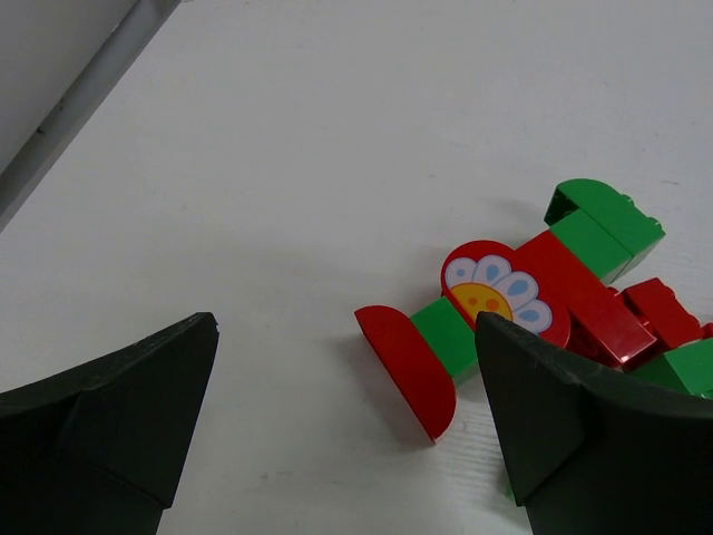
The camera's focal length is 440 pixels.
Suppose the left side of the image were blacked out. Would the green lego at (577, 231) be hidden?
no
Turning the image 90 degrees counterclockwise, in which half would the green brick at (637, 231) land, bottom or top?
top
